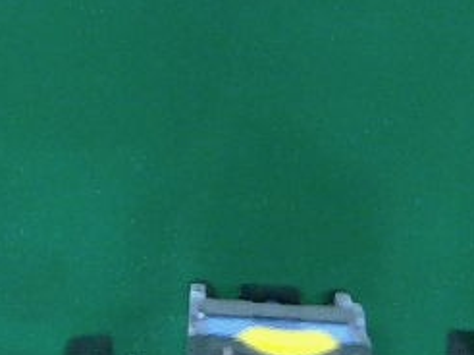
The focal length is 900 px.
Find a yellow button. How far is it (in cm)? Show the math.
Position in the image: (274, 344)
Endpoints: (239, 340), (335, 348)
Apparent span = sqrt((335 - 239)^2 + (348 - 340)^2) = 96 px
True span: about 1.5 cm
Depth = focal length * true span / apparent span = 900 * 1.5 / 96 = 14.1 cm
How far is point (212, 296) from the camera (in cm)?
16.1
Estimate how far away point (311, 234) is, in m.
0.161
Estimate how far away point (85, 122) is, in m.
0.157
